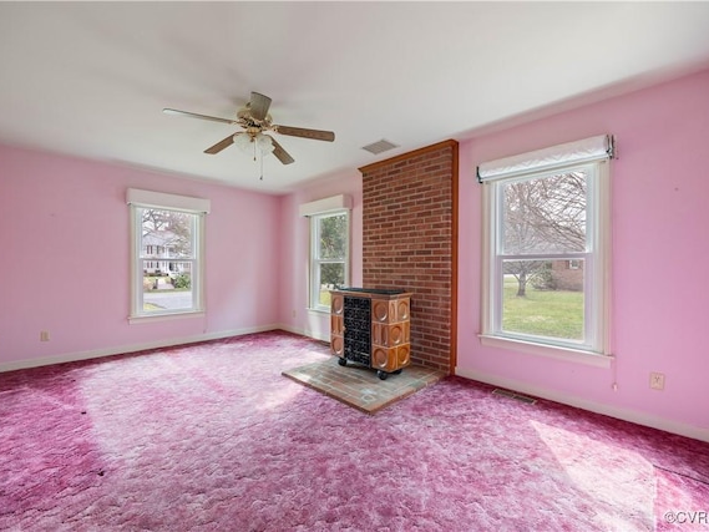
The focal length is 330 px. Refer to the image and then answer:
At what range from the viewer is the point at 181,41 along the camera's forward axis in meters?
1.73

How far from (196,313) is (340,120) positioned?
339cm

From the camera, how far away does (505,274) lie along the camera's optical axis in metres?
3.06

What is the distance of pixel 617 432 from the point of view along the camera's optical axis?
2.21 metres

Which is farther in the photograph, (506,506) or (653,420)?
(653,420)

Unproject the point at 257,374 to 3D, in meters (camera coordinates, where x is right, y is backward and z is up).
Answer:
(-0.98, -3.25, -1.09)

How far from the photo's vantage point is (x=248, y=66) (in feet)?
6.40

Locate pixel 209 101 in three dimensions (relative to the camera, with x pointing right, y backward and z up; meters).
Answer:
(-1.06, -2.35, 1.20)

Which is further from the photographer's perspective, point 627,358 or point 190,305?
point 190,305

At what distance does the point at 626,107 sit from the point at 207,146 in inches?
139

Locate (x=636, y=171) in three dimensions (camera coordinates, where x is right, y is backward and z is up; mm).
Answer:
(1950, -2346, 658)

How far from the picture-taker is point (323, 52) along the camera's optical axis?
187cm

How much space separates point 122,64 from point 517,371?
367cm

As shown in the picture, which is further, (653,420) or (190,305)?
(190,305)

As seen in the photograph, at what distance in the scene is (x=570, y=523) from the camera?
4.76 feet

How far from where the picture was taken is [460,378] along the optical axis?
3202 millimetres

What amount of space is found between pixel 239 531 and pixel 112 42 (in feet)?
8.21

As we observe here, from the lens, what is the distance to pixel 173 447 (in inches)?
77.1

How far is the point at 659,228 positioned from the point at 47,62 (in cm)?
400

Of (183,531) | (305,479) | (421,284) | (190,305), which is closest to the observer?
(183,531)

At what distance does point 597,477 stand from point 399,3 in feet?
8.43

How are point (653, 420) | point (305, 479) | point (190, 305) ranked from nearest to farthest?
point (305, 479)
point (653, 420)
point (190, 305)

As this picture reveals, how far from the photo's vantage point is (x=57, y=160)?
3.46 m
